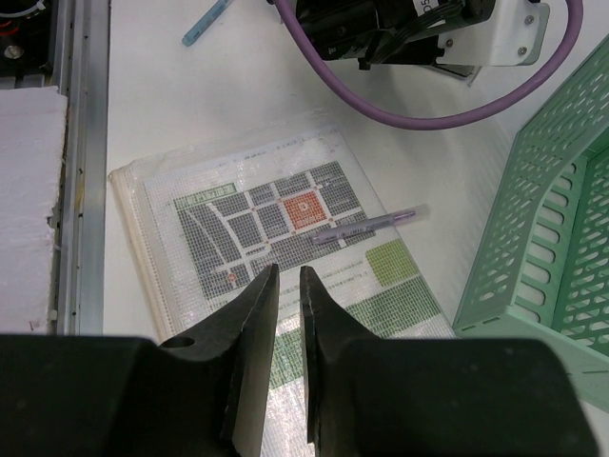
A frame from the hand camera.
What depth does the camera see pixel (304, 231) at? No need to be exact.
36 cm.
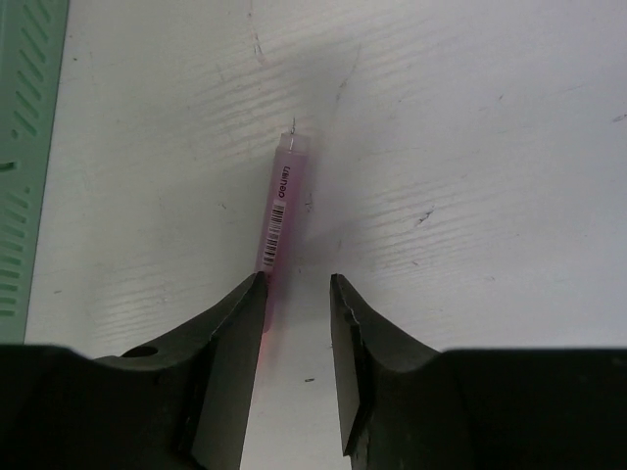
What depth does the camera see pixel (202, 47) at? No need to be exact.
13 cm.
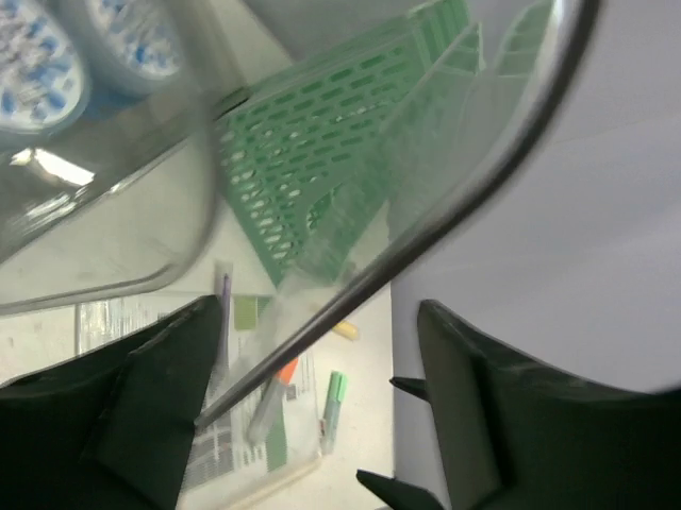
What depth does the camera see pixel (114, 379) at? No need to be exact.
8 cm.
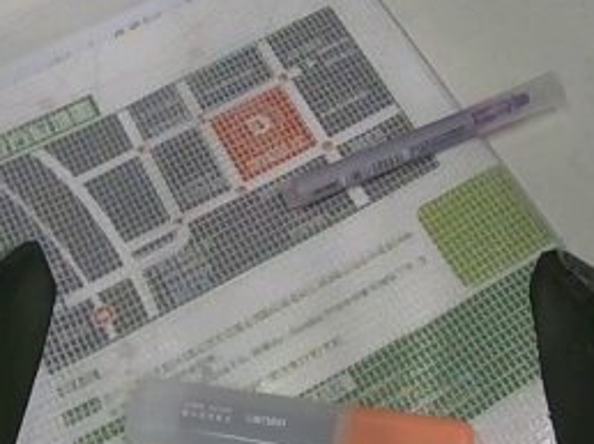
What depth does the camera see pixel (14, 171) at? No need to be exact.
37 cm.
